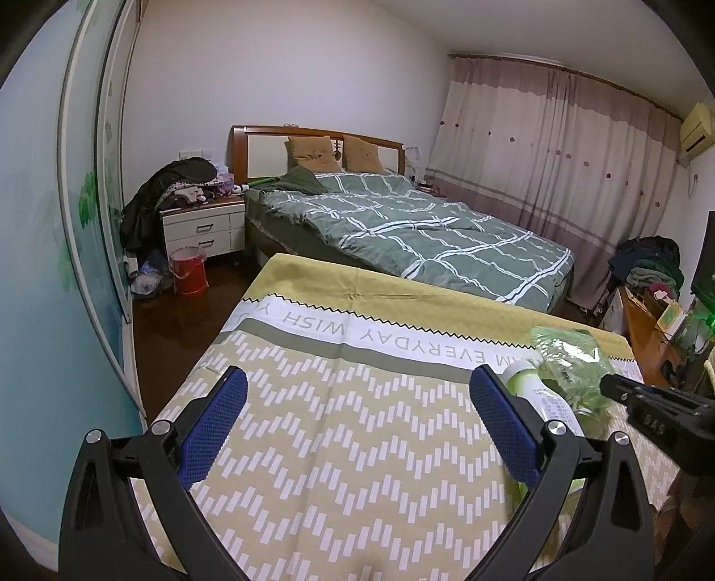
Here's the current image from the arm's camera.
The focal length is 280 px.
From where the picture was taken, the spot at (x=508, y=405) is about 7.7 centimetres away.
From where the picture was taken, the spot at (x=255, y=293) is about 32.7 centimetres away.
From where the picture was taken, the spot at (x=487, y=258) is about 111.1 centimetres away.
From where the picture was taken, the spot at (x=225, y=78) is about 143.2 centimetres away.
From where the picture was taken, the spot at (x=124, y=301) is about 113.8 centimetres away.
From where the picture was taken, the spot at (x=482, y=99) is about 242.3 centimetres away.
